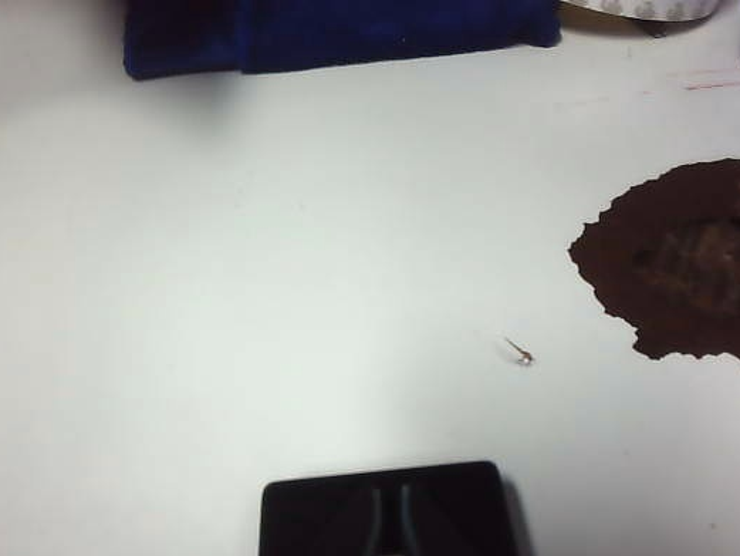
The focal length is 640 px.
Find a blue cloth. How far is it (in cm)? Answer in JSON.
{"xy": [173, 36], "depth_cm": 27.5}
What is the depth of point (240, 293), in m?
0.18
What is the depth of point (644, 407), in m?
0.15
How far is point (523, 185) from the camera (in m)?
0.20
